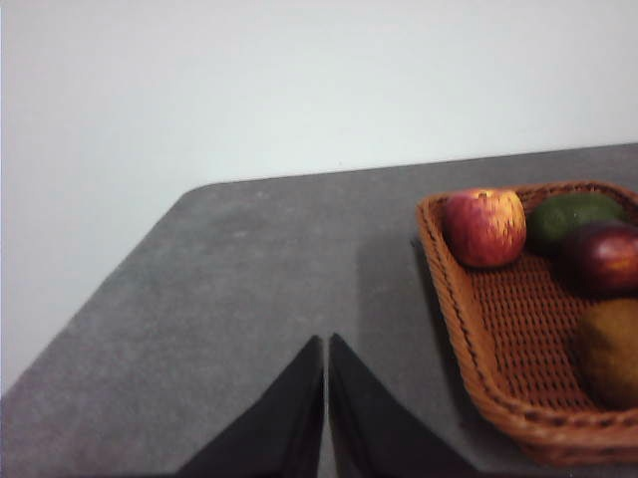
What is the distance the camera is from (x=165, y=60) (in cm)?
66.6

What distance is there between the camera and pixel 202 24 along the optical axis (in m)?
0.643

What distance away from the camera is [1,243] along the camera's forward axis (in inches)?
31.24

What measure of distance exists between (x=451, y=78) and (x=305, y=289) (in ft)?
1.387

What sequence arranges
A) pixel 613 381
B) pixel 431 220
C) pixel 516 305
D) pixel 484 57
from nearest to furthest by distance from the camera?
pixel 613 381, pixel 516 305, pixel 431 220, pixel 484 57

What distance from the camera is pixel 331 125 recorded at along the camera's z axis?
0.707 meters

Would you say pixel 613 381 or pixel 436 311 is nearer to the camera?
pixel 613 381

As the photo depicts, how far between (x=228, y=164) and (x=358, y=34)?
0.282m

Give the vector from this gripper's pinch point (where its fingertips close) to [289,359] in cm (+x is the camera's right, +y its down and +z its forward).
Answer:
(-3.0, 6.4, 23.0)

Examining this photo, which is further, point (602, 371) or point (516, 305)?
point (516, 305)

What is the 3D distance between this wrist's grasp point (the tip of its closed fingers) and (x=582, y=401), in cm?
22.8

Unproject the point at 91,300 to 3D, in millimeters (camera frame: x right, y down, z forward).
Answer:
(-240, 62, 464)

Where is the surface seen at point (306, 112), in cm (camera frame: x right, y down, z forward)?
(-3.1, -19.7, 69.7)

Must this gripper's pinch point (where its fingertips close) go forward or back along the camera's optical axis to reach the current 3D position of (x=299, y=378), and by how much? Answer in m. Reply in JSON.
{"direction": "back", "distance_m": 0.027}

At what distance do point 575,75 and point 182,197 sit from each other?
2.055ft

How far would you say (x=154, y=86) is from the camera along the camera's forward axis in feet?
2.244

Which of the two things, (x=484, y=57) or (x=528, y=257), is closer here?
(x=528, y=257)

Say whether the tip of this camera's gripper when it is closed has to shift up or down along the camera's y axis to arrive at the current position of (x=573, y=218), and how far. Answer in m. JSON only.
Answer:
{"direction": "up", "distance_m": 0.048}

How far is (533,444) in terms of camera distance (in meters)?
0.236

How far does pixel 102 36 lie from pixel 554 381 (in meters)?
0.706

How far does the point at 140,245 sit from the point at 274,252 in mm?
187

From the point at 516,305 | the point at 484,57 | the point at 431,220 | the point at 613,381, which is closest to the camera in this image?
the point at 613,381

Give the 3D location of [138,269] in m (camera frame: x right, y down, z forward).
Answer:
(-0.214, 0.034, 0.515)

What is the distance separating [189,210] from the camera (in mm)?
676

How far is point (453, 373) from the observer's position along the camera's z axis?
321mm

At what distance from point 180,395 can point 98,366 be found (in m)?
0.089

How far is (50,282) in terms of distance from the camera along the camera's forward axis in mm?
832
